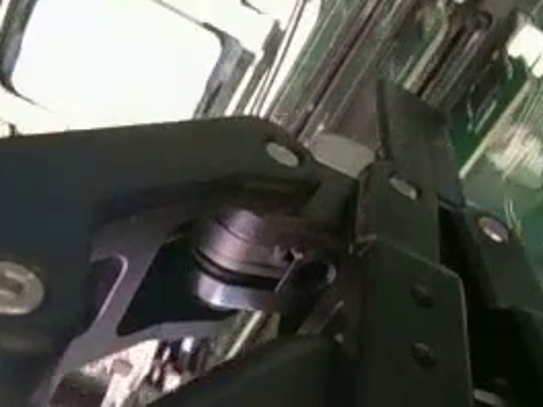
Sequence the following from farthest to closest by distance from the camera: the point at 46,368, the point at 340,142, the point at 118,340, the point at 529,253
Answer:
the point at 529,253 > the point at 340,142 > the point at 118,340 > the point at 46,368

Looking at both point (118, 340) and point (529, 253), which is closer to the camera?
point (118, 340)

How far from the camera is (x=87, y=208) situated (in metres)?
0.091

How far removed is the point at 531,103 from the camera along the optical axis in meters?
0.197

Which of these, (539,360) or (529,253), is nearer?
(539,360)

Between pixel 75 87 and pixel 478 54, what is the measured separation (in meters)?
0.098

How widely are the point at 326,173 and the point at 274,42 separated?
71mm

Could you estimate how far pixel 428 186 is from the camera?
139mm

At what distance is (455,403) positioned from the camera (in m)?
0.081

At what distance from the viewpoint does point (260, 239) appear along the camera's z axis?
0.392ft

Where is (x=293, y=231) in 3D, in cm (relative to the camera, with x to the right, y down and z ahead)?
(0.3, 0.4, 12.1)

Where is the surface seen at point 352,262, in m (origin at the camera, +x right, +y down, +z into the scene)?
(0.011, 0.007, 0.105)

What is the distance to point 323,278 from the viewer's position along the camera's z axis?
12.2 centimetres

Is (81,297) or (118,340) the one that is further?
(118,340)

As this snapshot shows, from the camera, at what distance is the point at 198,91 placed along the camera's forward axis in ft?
0.660

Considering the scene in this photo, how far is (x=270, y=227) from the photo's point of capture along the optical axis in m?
0.119

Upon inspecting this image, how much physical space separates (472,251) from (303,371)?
48 millimetres

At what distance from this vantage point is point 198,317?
112mm

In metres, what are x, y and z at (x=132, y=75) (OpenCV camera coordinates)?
(-0.033, -0.031, 0.200)

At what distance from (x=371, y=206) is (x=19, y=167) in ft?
0.170

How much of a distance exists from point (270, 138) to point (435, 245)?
3.0 cm

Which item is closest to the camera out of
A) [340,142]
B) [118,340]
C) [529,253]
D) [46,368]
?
[46,368]
